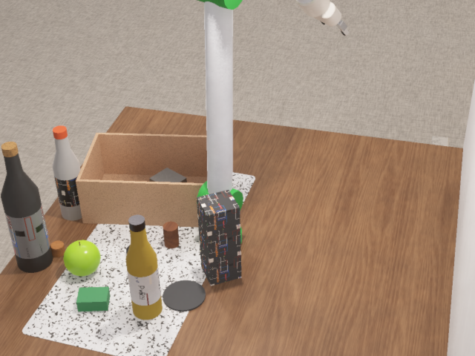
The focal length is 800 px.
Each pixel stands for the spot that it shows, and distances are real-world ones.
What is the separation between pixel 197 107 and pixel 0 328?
7.253ft

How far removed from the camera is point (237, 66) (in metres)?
3.99

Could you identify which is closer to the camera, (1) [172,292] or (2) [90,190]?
(1) [172,292]

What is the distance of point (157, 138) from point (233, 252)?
0.42 m

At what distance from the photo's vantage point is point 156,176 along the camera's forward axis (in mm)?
1876

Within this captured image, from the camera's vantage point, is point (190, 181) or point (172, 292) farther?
point (190, 181)

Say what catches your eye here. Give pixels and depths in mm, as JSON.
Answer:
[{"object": "cylinder", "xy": [57, 248], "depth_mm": 1723}, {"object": "block", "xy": [93, 299], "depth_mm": 1592}]

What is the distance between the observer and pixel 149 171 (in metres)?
1.97

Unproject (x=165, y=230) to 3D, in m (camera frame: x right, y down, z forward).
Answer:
(-0.155, 0.113, 1.724)

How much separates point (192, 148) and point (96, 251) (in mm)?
386

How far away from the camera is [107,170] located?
1.98 meters

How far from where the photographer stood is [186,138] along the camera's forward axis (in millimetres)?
1902

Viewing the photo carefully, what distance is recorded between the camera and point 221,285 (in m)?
1.65

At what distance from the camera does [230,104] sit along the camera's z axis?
155.7 centimetres

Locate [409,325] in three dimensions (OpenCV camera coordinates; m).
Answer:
(0.335, 0.289, 1.551)

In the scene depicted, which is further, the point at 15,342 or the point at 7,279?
the point at 7,279

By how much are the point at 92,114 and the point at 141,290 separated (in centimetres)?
222.6

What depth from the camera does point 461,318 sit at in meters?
1.26
